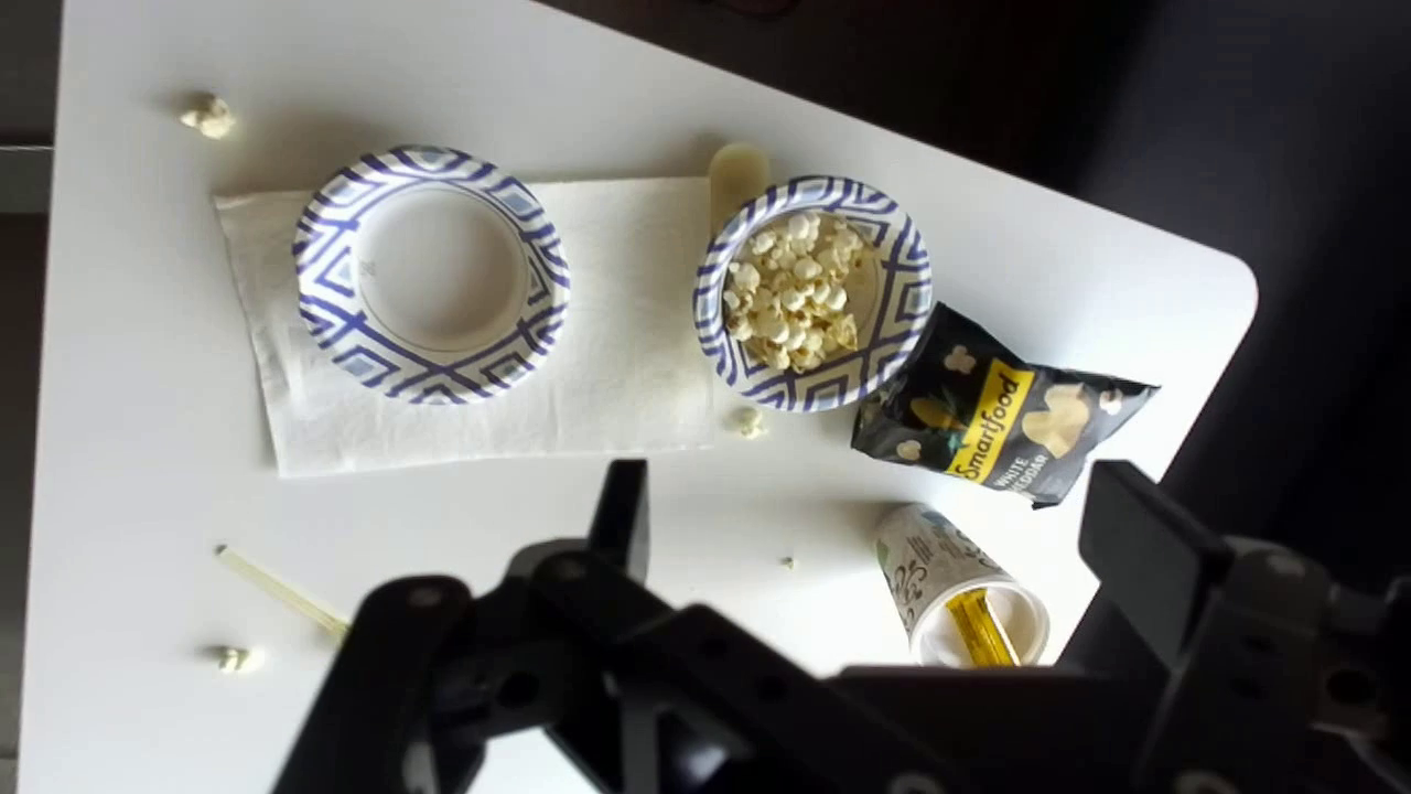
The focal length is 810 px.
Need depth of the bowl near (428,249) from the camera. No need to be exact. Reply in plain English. Its depth is about 48 centimetres.
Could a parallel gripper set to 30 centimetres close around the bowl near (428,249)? yes
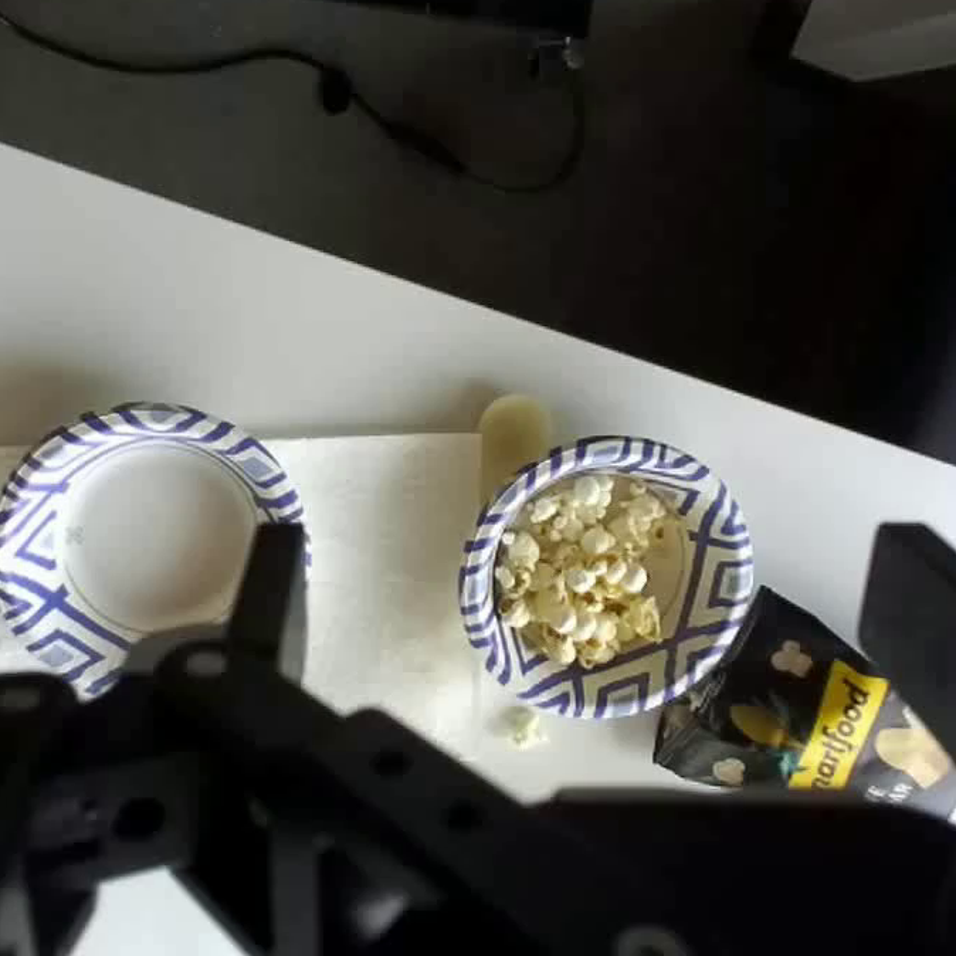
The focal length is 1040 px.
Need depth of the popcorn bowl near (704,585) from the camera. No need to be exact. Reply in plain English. Its depth is about 54 centimetres.
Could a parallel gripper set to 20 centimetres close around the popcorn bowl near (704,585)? yes
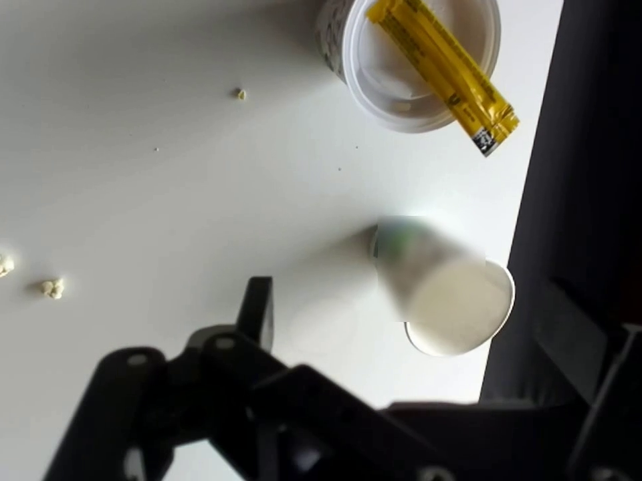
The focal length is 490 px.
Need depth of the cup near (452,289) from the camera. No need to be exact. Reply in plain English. Its depth is about 36 centimetres.
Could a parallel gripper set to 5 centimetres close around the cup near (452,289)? no
